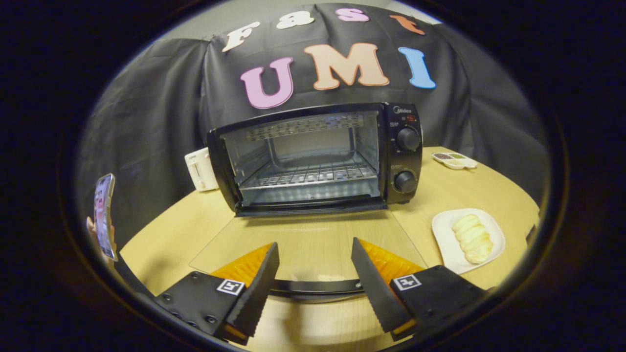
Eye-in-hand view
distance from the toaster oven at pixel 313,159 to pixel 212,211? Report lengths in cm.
32.5 cm

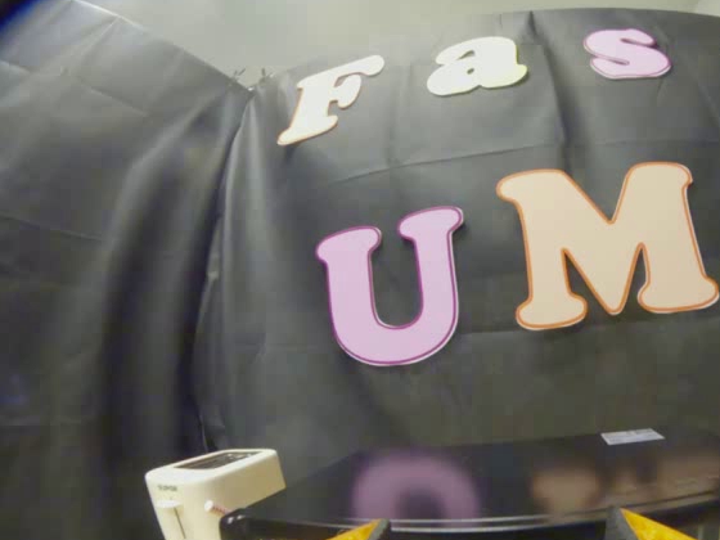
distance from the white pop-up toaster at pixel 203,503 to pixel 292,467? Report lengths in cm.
40.0 cm

